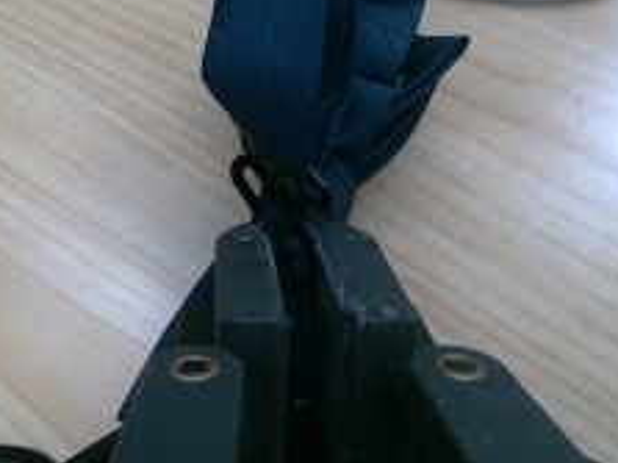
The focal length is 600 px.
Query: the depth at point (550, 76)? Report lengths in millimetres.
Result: 169
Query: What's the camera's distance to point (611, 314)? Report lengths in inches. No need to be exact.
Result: 5
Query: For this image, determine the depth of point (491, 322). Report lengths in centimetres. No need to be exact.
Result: 13
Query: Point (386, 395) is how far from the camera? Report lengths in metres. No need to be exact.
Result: 0.08
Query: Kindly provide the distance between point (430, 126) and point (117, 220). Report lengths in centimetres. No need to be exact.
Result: 8
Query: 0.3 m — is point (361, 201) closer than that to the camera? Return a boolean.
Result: true
